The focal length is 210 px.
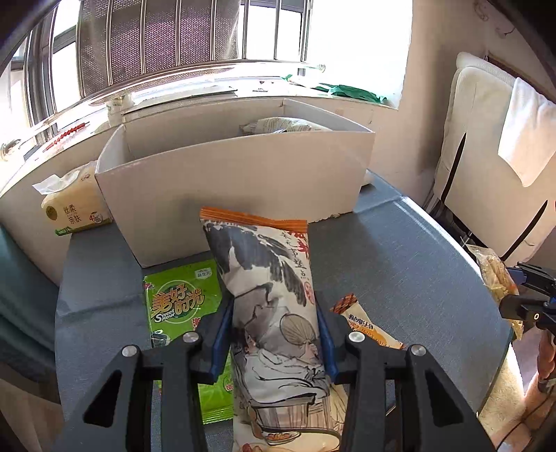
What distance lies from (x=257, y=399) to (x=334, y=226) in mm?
227

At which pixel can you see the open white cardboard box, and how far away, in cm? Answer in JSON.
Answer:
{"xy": [236, 174], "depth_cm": 17.4}

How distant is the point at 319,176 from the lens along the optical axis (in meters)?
0.214

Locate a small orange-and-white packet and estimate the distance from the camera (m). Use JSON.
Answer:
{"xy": [365, 323], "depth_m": 0.154}

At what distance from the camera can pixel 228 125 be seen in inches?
12.37

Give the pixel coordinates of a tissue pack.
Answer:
(75, 209)

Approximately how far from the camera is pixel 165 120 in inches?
10.36

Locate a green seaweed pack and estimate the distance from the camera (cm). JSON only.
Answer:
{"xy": [177, 306], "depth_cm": 16.3}

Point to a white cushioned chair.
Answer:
(487, 146)

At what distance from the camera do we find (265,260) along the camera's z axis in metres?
0.106

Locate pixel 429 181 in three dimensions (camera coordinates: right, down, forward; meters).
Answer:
(0.900, -0.344, 0.961)

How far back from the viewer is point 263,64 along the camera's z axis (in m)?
0.629

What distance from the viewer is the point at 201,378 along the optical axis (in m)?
0.063

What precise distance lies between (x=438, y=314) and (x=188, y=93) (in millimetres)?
670

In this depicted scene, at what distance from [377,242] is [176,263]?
0.782ft

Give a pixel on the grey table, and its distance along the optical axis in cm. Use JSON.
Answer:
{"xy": [400, 264], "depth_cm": 22.5}

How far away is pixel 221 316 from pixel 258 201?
134mm

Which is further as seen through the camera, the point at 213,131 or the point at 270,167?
the point at 213,131

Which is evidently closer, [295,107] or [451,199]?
[295,107]

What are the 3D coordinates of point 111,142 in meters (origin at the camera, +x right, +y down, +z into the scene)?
(-0.193, -0.118, 0.178)

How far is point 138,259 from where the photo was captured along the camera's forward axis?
188mm

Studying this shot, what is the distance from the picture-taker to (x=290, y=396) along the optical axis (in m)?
0.070

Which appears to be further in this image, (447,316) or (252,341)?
(447,316)
